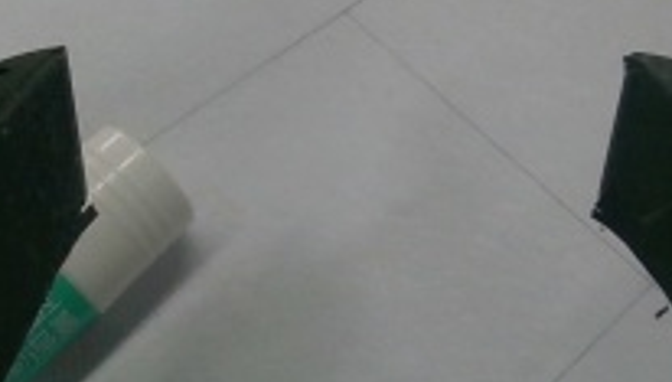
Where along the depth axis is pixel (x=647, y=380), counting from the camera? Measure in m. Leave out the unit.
0.138
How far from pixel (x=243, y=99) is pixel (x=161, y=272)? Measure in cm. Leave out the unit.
4.5
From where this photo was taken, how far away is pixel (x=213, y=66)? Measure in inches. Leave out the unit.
6.6
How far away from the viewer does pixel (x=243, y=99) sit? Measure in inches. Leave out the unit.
6.4
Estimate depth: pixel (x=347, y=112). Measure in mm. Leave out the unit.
163
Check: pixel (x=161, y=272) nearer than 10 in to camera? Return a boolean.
true
